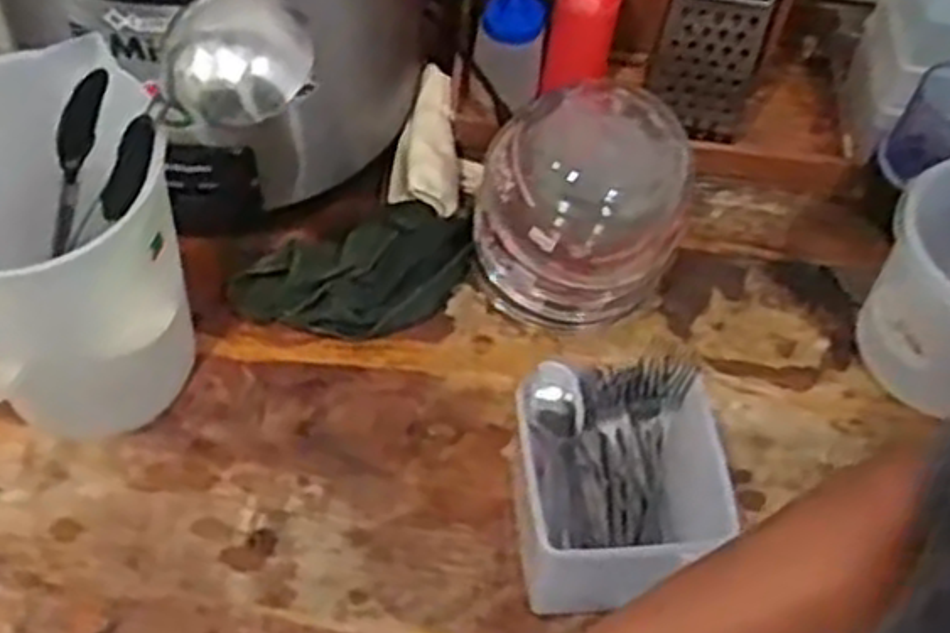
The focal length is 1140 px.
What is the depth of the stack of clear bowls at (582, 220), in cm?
98.8
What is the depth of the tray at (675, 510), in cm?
84.8
